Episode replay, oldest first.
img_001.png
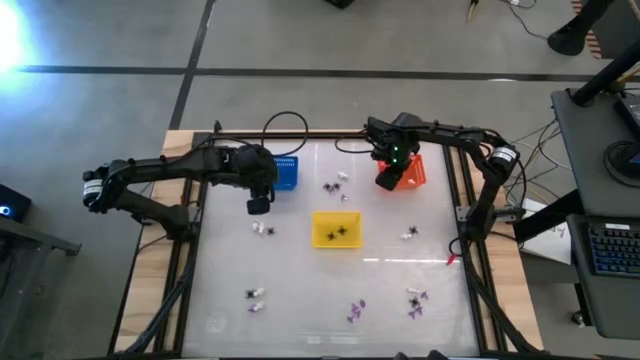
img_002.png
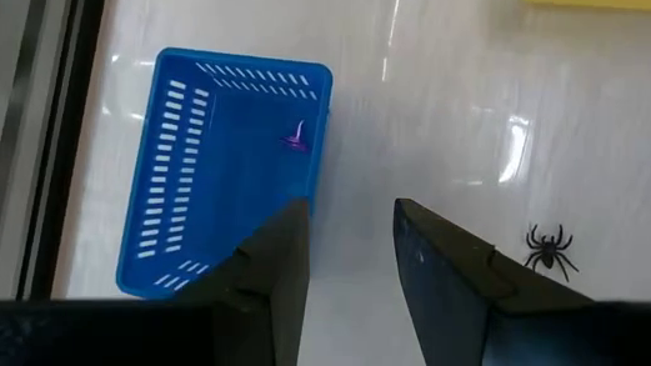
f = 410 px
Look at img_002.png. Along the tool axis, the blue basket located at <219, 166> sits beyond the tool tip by 6.9 inches.
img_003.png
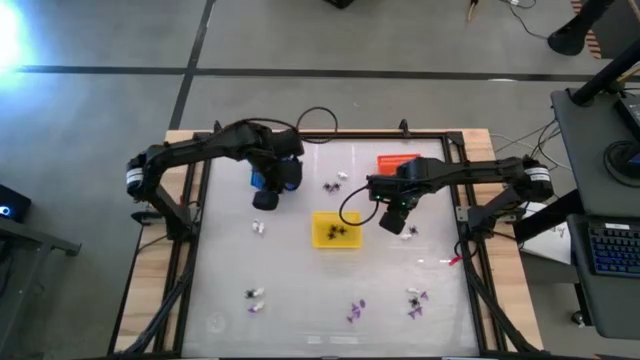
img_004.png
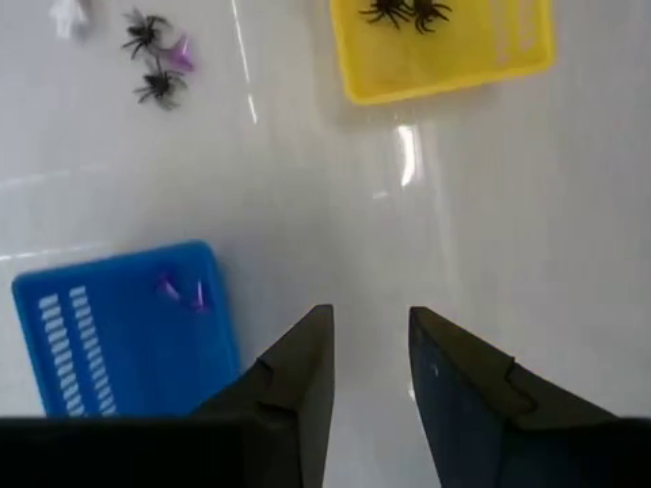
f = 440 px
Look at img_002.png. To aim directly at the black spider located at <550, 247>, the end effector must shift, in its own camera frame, down.
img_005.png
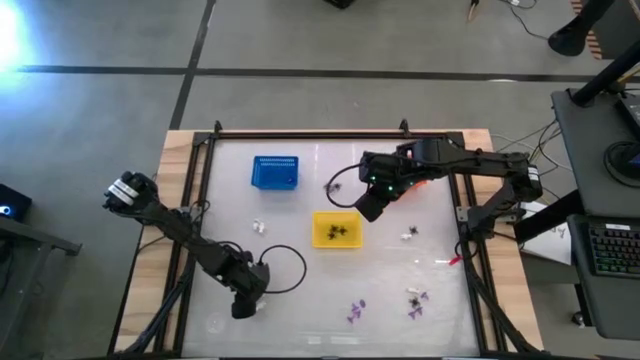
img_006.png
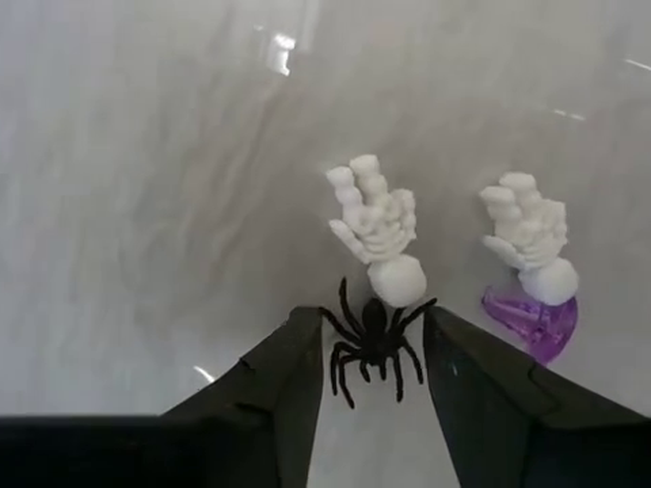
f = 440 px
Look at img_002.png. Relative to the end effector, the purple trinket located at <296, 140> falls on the left.
